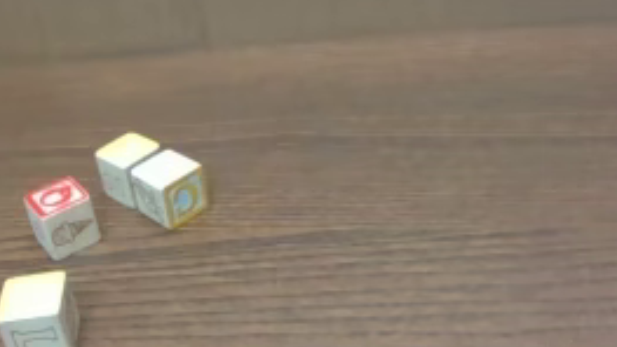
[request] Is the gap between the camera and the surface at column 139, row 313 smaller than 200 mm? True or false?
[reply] False.
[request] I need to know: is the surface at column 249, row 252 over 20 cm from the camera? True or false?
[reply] True.
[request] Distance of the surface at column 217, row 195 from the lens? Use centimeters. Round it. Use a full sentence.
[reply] The distance between the lens and the surface at column 217, row 195 is 45 cm.
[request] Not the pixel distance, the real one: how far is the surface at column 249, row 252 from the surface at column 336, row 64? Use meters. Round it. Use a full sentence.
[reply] A straight line from the surface at column 249, row 252 to the surface at column 336, row 64 would be 0.23 m long.
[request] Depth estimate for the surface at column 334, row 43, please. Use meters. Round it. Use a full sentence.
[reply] The depth of the surface at column 334, row 43 is 0.62 m.
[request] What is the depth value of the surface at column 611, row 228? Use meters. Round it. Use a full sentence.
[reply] The camera sees the surface at column 611, row 228 at a depth of 0.40 m.
